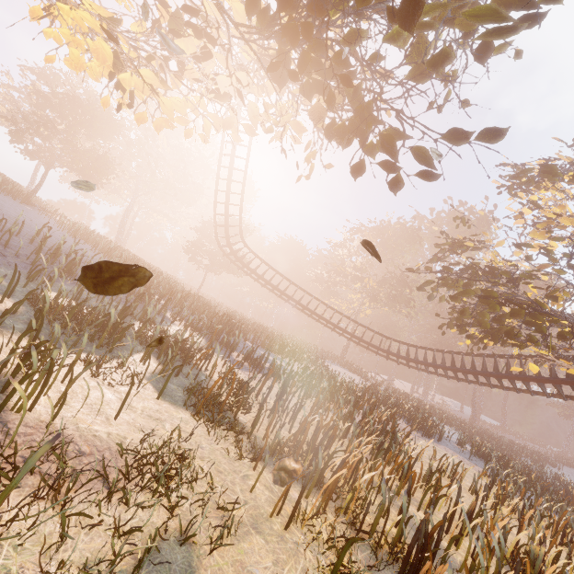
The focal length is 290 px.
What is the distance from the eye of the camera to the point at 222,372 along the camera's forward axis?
35.1 ft

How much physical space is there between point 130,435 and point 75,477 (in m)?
1.61

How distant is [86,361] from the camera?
20.9ft

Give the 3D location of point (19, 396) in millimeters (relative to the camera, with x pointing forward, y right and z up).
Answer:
(4031, -3667, -1507)

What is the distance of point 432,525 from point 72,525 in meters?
5.87

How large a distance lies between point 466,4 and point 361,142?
2011 mm

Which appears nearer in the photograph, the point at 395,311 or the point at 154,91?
the point at 154,91

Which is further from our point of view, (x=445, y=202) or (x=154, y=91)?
(x=445, y=202)

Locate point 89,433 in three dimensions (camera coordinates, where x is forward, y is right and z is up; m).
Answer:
(4.44, -2.97, -2.21)

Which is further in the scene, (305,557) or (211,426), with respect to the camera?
(211,426)

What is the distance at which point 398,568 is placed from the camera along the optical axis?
5.05 metres

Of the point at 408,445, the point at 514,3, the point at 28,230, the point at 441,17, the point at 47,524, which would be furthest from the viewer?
the point at 28,230

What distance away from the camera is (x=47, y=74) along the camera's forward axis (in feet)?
119

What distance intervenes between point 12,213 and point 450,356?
57.7 meters

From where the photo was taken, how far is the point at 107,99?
783cm

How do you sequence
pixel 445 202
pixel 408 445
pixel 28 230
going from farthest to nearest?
pixel 445 202 > pixel 28 230 > pixel 408 445

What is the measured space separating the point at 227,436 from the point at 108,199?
78.7 metres

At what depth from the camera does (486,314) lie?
48.8 ft

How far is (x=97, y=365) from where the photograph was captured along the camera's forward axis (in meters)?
6.20

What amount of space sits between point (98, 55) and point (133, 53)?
1.39 m

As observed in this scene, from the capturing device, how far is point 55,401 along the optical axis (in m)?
4.69

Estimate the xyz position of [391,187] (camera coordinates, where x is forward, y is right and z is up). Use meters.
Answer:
(4.81, 1.71, 1.63)

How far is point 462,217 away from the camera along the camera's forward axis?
17.1 metres
